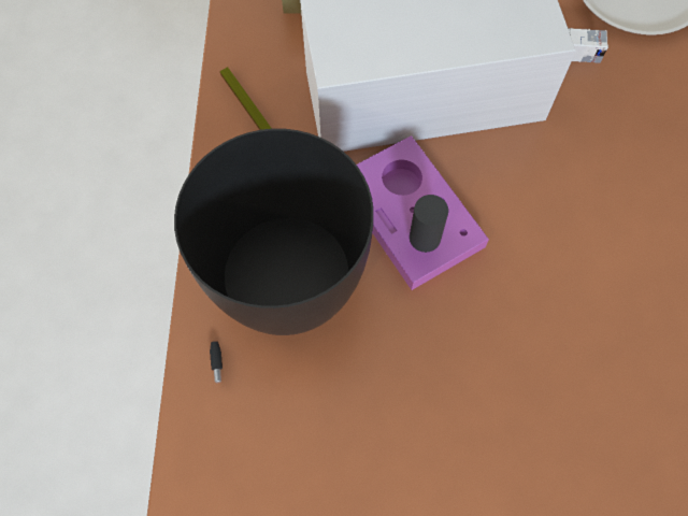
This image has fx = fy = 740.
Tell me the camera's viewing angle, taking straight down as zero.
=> 23°
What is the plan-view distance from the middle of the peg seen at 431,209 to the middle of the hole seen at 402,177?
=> 60mm
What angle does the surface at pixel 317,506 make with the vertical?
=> 90°
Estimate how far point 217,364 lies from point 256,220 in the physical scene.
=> 129mm
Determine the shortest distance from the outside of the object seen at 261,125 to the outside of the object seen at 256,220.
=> 58mm
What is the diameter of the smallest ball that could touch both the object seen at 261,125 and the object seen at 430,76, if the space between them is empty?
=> 31mm
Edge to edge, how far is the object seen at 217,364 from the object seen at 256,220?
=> 24mm
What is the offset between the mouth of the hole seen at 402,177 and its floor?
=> 16mm
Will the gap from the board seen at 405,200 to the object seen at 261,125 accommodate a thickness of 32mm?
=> yes
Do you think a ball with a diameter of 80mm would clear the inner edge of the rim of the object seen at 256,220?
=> yes
